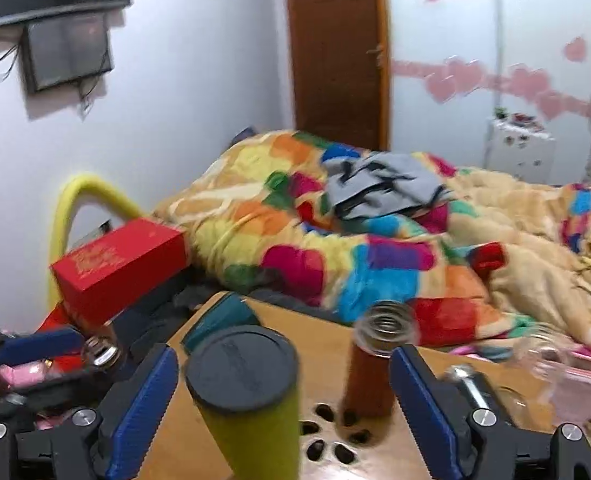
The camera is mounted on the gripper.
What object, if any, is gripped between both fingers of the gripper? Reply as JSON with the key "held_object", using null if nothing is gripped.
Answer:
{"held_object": null}
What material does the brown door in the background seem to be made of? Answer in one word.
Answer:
Wood
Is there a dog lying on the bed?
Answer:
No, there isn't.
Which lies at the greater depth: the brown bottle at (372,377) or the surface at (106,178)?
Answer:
the surface at (106,178)
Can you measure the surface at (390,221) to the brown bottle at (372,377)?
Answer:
529 mm
